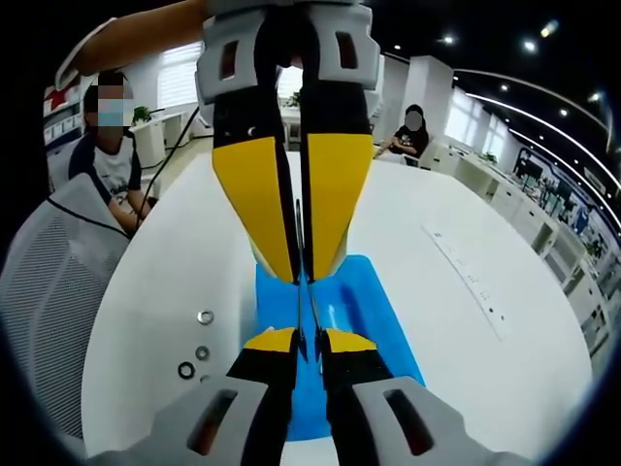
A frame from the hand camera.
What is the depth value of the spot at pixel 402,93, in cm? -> roughly 343.0 cm
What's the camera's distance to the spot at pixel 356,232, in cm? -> roughly 35.2 cm
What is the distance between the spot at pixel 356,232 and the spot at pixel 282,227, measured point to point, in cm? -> roughly 30.1 cm
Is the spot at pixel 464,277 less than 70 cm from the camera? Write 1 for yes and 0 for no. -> 1
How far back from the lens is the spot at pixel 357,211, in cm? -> roughly 41.1 cm
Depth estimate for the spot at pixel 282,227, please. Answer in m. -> roughly 0.063 m
